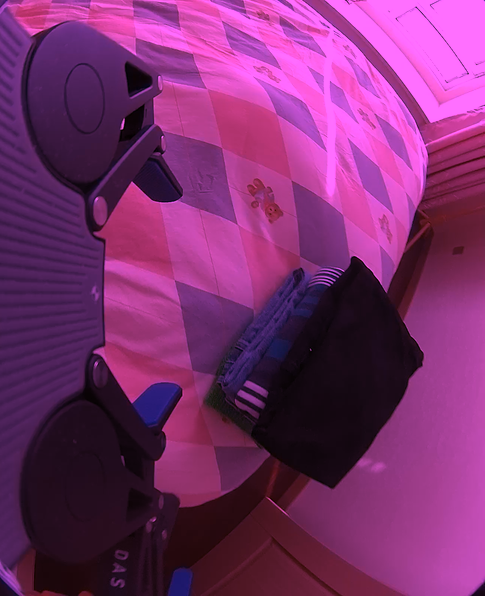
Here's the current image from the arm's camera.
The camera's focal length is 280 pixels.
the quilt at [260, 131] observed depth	17 in
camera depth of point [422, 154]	33 in
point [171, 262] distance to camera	15 in
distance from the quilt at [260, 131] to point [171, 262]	11 in
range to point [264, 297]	18 in
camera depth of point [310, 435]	12 in
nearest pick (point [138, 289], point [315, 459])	point [315, 459]
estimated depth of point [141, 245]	15 in
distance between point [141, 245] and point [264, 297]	8 in
